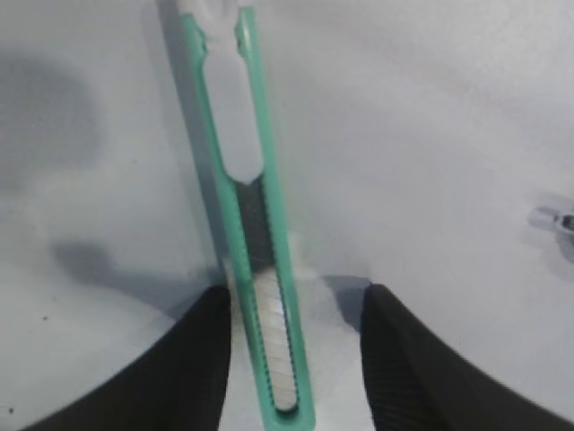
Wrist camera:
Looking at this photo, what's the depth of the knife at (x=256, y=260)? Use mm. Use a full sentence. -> Seen from the camera, the knife at (x=256, y=260) lies at a depth of 113 mm.
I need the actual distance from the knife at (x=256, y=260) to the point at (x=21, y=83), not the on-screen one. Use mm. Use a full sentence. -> The segment joining the knife at (x=256, y=260) and the point at (x=21, y=83) has a length of 68 mm.
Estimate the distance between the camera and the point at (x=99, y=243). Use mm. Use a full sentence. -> The point at (x=99, y=243) has a depth from the camera of 114 mm.
